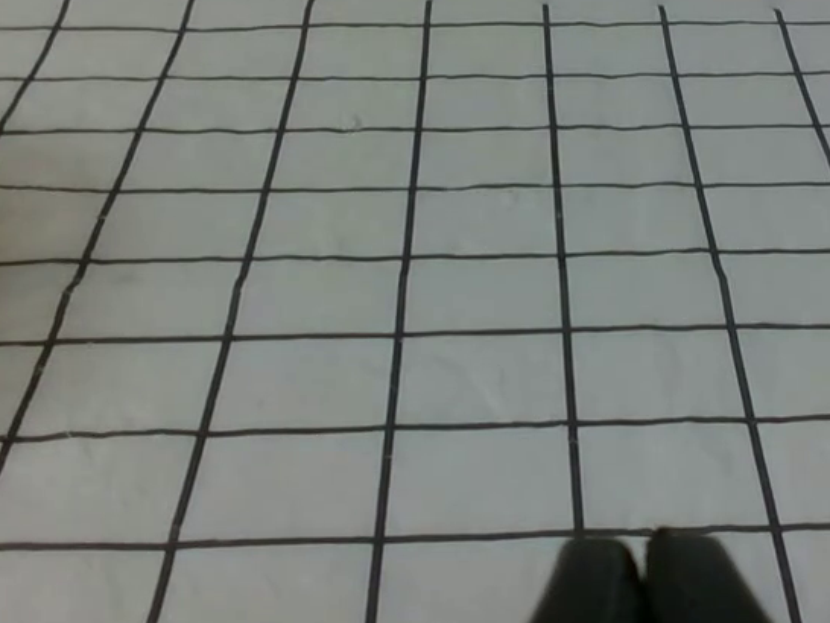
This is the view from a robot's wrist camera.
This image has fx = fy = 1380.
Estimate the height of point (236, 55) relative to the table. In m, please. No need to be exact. 0.00
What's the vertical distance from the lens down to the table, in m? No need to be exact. 0.25
